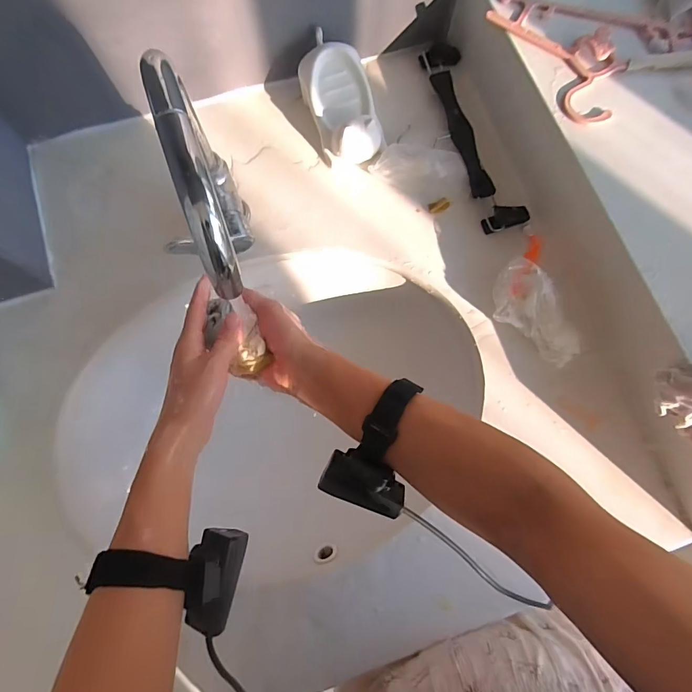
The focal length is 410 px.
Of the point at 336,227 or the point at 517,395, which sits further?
the point at 336,227

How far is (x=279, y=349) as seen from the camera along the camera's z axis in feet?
1.228

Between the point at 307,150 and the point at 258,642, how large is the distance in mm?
568

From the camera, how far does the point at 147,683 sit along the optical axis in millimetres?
244

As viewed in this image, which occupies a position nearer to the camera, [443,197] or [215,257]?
[215,257]

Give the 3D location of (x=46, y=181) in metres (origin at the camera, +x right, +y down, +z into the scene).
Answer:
(-0.376, -0.207, 0.513)

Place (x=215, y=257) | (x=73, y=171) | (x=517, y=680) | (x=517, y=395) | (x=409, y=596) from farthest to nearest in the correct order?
(x=73, y=171), (x=517, y=395), (x=409, y=596), (x=517, y=680), (x=215, y=257)

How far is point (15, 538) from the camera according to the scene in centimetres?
42.7

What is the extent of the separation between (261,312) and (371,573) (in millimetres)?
292

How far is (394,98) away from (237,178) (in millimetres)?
243

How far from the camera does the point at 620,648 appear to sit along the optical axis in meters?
0.194

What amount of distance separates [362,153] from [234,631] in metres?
0.558

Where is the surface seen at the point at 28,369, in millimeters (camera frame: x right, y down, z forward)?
(-352, 26, 453)

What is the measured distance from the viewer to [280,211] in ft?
1.714

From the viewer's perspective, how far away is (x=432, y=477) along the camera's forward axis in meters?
0.298

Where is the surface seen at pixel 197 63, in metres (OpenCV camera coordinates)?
(-0.187, -0.355, 0.514)

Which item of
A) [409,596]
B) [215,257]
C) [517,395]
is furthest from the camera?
[517,395]

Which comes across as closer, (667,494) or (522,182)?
(667,494)

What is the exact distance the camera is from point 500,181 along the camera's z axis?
0.555 metres

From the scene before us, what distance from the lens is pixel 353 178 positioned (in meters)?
0.526

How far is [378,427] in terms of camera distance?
32.1 cm

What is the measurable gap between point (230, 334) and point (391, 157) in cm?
32.0

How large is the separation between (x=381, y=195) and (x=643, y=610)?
46.9 cm
